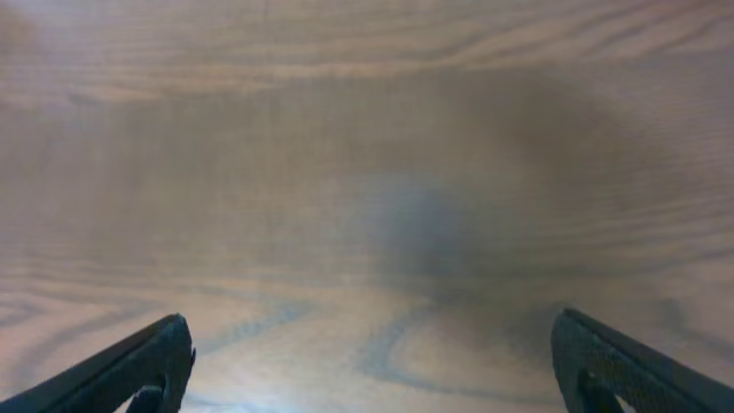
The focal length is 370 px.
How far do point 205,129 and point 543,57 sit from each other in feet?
0.90

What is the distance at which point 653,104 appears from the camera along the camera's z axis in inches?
10.28

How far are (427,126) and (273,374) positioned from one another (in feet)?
0.65

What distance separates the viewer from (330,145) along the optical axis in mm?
282

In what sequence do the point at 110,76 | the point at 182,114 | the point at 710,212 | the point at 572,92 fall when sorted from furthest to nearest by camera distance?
1. the point at 110,76
2. the point at 182,114
3. the point at 572,92
4. the point at 710,212

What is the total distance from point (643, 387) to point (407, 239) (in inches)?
7.38

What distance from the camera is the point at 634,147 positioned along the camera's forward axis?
252 millimetres

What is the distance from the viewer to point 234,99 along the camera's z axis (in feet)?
1.02

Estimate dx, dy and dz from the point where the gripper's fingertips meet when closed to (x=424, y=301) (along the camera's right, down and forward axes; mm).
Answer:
(38, 25, 137)

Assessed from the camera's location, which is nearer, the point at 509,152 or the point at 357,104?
the point at 509,152

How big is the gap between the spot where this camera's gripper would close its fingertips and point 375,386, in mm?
142

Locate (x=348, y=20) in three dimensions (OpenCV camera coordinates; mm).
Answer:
(-14, -163, 327)

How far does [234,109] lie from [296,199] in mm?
101

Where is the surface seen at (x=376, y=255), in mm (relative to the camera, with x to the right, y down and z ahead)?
(9, 33, 247)

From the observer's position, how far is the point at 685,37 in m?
0.28

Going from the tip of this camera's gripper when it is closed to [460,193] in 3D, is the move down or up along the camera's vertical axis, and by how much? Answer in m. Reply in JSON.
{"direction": "up", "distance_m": 0.043}

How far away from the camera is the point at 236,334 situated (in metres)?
0.24

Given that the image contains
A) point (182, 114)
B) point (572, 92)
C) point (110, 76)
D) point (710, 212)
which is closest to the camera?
point (710, 212)

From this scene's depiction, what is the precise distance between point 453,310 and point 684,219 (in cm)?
15.5

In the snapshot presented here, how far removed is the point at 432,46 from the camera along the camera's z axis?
30.4cm

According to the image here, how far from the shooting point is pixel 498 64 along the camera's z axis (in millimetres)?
290

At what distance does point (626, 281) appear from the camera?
22.1 centimetres

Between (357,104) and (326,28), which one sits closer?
(357,104)

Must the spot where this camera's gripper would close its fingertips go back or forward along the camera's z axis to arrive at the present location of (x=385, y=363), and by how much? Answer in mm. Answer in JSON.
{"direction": "forward", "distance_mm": 127}

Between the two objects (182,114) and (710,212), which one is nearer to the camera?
(710,212)

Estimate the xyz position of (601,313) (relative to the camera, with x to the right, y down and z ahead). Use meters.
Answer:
(0.140, 0.064, 0.217)

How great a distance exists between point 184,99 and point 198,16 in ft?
0.32
